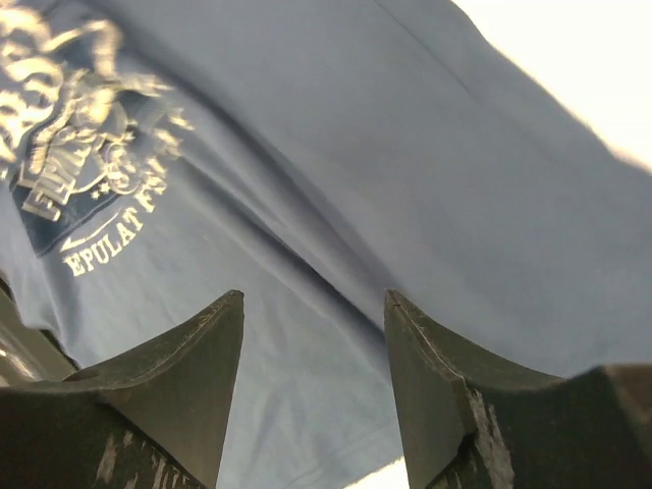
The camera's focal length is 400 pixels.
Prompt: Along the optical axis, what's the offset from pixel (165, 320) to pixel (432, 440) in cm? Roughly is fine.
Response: approx. -23 cm

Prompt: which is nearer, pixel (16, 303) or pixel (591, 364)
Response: pixel (591, 364)

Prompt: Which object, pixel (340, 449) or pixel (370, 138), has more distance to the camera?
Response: pixel (340, 449)

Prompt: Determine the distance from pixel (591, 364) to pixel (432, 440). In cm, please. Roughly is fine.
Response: approx. 16 cm

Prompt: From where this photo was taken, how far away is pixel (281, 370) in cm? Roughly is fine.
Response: approx. 28 cm

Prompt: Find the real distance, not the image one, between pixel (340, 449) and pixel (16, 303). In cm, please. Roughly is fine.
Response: approx. 34 cm

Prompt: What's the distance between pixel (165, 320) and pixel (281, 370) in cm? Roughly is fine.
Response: approx. 10 cm

